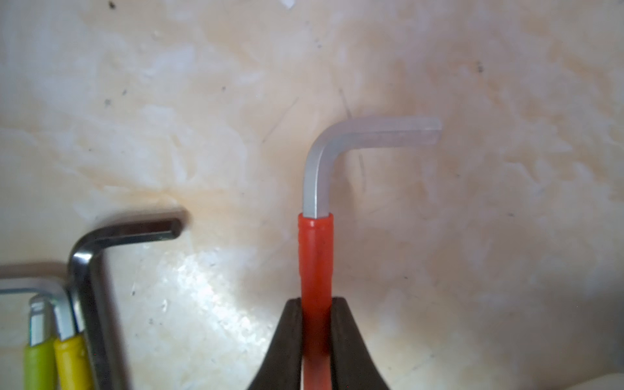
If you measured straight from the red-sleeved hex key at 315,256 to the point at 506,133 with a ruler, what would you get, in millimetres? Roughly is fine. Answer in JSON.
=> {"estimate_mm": 121}
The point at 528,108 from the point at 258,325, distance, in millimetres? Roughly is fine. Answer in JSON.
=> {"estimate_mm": 176}
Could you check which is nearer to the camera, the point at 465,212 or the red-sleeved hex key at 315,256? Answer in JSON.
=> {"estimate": "red-sleeved hex key at 315,256"}
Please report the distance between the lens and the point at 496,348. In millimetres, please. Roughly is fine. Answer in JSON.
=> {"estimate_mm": 130}
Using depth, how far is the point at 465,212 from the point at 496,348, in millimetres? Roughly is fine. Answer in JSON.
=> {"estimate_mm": 83}
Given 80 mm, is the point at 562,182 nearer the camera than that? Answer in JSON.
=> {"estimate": false}
